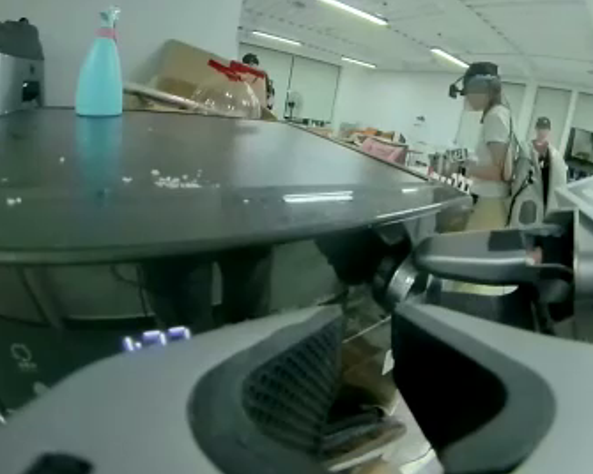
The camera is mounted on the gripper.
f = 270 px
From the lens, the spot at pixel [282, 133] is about 44.6 cm away.
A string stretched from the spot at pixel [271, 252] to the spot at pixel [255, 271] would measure 1.2 cm.
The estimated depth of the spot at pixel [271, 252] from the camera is 13.4 cm.
